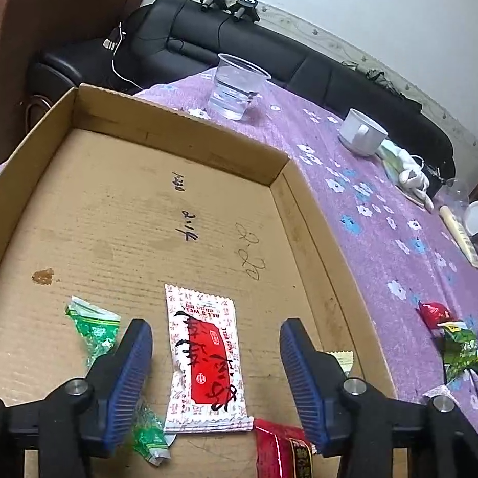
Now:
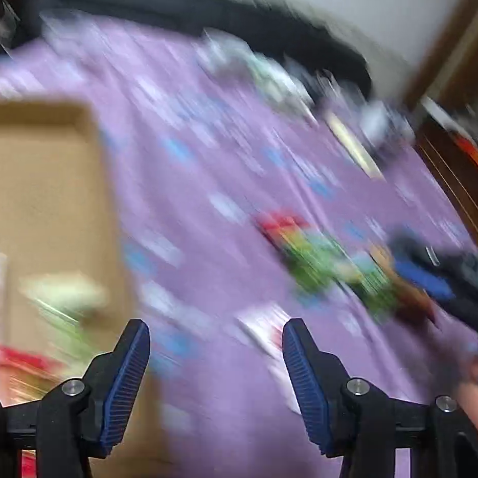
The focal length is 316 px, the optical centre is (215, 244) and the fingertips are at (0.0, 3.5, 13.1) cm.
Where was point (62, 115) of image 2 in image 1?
[262, 157]
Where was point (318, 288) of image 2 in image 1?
[460, 373]
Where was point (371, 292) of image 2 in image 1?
out of view
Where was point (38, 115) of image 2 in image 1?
[233, 148]
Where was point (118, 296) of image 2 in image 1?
[371, 369]
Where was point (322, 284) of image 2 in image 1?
[463, 370]
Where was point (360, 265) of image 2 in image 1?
out of view
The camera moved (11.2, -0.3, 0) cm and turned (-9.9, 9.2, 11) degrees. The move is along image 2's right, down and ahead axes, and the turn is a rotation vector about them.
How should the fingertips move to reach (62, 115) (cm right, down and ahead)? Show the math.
In image 1: (262, 157)
Lens distortion: too large to triangulate
Depth by eye ≈ 25.4 cm
Right of the camera ≈ -14.3 cm
Down from the camera ≈ -12.1 cm
From the fingertips = (right, down, depth) - fingertips = (-14.3, -12.1, 25.4) - (0.0, 3.5, 13.1) = (-14.3, -15.6, 12.3) cm
Is that point where the fingertips would close? no
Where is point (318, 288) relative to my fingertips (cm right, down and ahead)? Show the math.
In image 1: (460, 373)
Lens distortion: too large to triangulate
Depth by eye ≈ 24.5 cm
Right of the camera ≈ 8.4 cm
Down from the camera ≈ 3.6 cm
From the fingertips = (right, down, depth) - fingertips = (8.4, 3.6, 24.5) - (0.0, 3.5, 13.1) = (8.4, 0.1, 11.4) cm
Is that point where the fingertips would close? no
